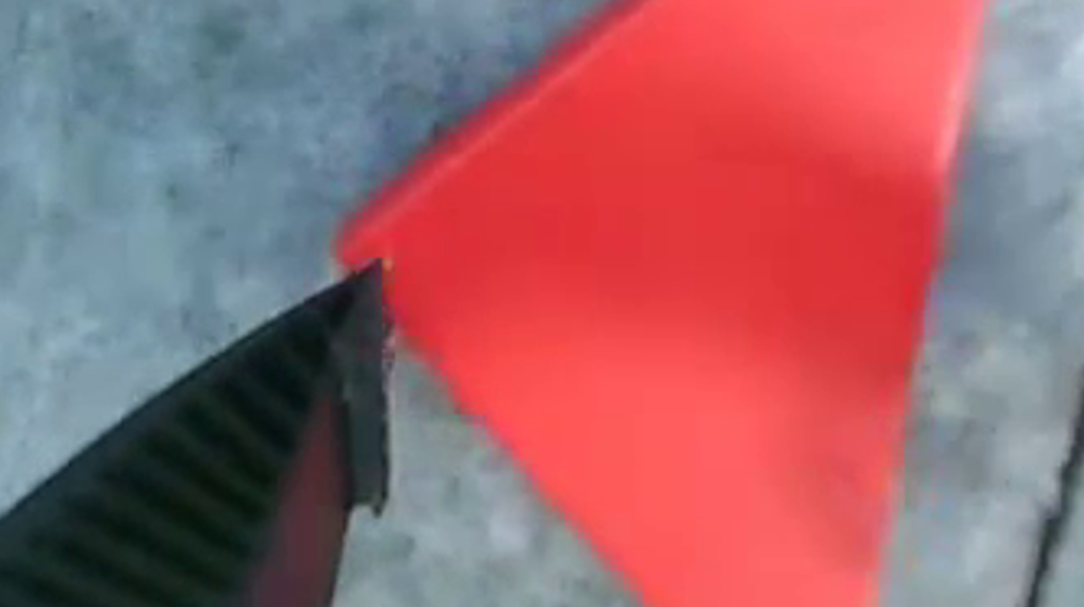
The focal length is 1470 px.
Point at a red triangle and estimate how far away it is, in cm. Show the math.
Position in the image: (664, 262)
Edges: (434, 153), (934, 246)
Size in pixels = √((934 - 434)² + (246 - 153)²) = 509 px
True size ≈ 4.0 cm
Depth = focal length × true size / size in pixels = 1470 × 4.0 / 509 = 11.6 cm
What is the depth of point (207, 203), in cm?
12.8
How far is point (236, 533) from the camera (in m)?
0.097
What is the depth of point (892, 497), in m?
0.122
